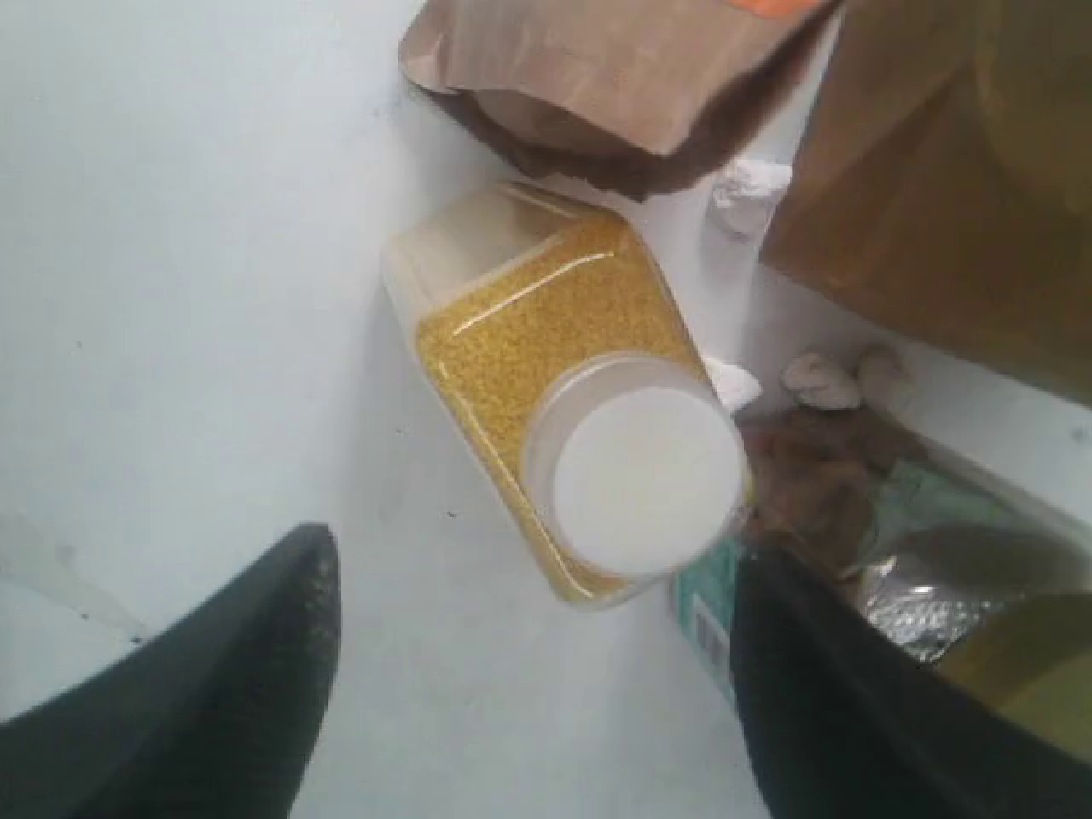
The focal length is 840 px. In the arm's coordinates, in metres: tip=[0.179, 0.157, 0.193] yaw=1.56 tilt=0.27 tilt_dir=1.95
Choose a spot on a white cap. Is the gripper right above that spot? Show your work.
White cap: pixel (645, 476)
Spot straight below the gripper: (470, 460)
Error right in the picture ≈ 0.026 m
Error up in the picture ≈ 0.006 m
Picture right, in the arm's axes = (cos(yaw), sin(yaw)) = (cos(1.56), sin(1.56)) = (0.011, 1.000)
Picture up, in the arm's axes = (-sin(yaw), cos(yaw)) = (-1.000, 0.011)
Move = error right × picture right + error up × picture up = 0.026 × (0.011, 1.000) + 0.006 × (-1.000, 0.011) = (-0.006, 0.026) m
New position = tip + move = (0.179, 0.157) + (-0.006, 0.026) = (0.173, 0.183) m
Distance to move = √((-0.006)² + 0.026²) = 0.027 m
Lined up (within 0.02 m)? 0.027 ≥ 0.02, so no
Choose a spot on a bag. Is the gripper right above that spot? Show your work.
Bag: pixel (954, 188)
Spot straight below the gripper: (470, 460)
Error right in the picture ≈ 0.145 m
Error up in the picture ≈ 0.055 m
Picture right, in the arm's axes = (cos(yaw), sin(yaw)) = (cos(1.56), sin(1.56)) = (0.011, 1.000)
Picture up, in the arm's axes = (-sin(yaw), cos(yaw)) = (-1.000, 0.011)
Move = error right × picture right + error up × picture up = 0.145 × (0.011, 1.000) + 0.055 × (-1.000, 0.011) = (-0.053, 0.146) m
New position = tip + move = (0.179, 0.157) + (-0.053, 0.146) = (0.126, 0.303) m
Distance to move = √((-0.053)² + 0.146²) = 0.155 m
Lined up (within 0.02 m)? 0.155 ≥ 0.02, so no
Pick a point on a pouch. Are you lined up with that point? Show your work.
Pouch: pixel (598, 84)
Spot straight below the gripper: (470, 460)
Error right in the picture ≈ 0.021 m
Error up in the picture ≈ 0.073 m
Picture right, in the arm's axes = (cos(yaw), sin(yaw)) = (cos(1.56), sin(1.56)) = (0.011, 1.000)
Picture up, in the arm's axes = (-sin(yaw), cos(yaw)) = (-1.000, 0.011)
Move = error right × picture right + error up × picture up = 0.021 × (0.011, 1.000) + 0.073 × (-1.000, 0.011) = (-0.073, 0.022) m
New position = tip + move = (0.179, 0.157) + (-0.073, 0.022) = (0.106, 0.179) m
Distance to move = √((-0.073)² + 0.022²) = 0.076 m
Lined up (within 0.02 m)? 0.076 ≥ 0.02, so no
